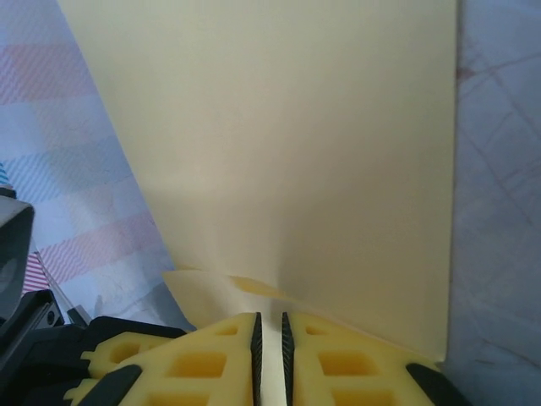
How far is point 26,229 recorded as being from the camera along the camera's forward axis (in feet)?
0.323

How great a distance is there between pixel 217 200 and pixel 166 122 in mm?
31

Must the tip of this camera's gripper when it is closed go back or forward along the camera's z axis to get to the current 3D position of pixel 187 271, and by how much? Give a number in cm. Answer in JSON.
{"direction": "forward", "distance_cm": 4.2}

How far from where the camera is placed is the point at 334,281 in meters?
0.077

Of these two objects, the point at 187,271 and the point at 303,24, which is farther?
the point at 187,271

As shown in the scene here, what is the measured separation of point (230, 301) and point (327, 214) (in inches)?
2.40

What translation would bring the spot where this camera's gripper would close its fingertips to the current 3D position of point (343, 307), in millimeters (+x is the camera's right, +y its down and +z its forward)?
(17, -11, -15)

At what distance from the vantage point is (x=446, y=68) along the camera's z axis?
47mm

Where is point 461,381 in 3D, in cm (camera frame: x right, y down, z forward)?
(3.7, 3.4, 6.3)

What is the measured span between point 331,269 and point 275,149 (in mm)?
30

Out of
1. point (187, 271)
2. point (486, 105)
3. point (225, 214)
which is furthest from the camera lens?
point (187, 271)

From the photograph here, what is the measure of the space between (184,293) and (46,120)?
164 mm

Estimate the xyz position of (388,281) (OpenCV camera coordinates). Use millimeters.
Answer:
(25, 15, 67)

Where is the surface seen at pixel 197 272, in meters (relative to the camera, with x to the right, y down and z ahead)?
(-0.027, 0.026, 0.128)

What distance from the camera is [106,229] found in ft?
0.674

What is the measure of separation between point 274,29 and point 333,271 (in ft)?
0.172

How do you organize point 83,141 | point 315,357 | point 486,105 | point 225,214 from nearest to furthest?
point 486,105, point 315,357, point 225,214, point 83,141

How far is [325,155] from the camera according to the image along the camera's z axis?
0.066 m

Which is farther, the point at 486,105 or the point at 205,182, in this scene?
the point at 205,182

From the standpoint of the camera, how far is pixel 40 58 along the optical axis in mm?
182

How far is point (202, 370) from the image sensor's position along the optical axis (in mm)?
71

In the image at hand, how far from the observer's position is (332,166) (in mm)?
66

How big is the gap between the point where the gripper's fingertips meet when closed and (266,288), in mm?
11

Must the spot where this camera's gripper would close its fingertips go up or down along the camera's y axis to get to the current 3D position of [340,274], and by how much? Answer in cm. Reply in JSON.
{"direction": "up", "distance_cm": 1.9}

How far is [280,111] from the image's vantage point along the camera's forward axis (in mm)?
70

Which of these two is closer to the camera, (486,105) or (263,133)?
(486,105)

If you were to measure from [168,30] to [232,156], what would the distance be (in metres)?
0.037
